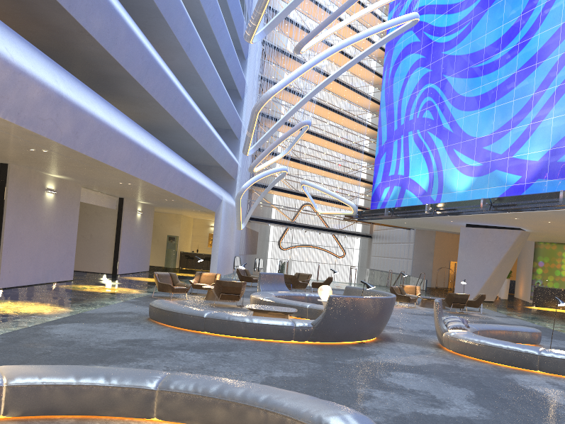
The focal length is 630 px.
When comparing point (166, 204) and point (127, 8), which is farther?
point (166, 204)

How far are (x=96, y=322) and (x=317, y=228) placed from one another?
41.7 meters

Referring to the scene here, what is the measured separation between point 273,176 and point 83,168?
1245 inches

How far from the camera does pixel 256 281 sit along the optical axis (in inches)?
1105

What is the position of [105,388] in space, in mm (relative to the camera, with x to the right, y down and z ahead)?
(-1670, 1666, 5867)

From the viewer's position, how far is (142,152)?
17.5 meters

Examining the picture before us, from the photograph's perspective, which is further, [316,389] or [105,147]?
[105,147]

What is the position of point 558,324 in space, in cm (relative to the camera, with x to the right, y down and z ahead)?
(1002, 407, 2240)

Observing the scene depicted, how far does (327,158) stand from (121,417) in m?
49.1

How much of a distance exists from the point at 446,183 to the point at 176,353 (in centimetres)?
2579

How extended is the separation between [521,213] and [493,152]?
3.99 m

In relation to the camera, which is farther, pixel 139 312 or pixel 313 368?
pixel 139 312

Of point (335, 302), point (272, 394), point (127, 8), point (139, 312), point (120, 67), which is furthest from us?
point (127, 8)

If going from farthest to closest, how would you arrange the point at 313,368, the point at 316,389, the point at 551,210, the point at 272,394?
the point at 551,210 → the point at 313,368 → the point at 316,389 → the point at 272,394

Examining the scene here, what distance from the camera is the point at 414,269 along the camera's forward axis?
46829mm

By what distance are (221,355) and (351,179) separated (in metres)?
49.3

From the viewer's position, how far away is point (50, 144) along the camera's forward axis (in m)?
12.8

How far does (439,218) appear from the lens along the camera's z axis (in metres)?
33.4

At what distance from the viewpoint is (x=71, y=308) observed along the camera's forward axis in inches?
570

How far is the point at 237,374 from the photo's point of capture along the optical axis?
853 centimetres

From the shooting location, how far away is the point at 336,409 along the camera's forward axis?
17.6ft

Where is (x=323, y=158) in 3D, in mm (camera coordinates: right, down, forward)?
(3509, -4536, 53820)

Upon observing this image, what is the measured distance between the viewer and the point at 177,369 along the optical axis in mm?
8567
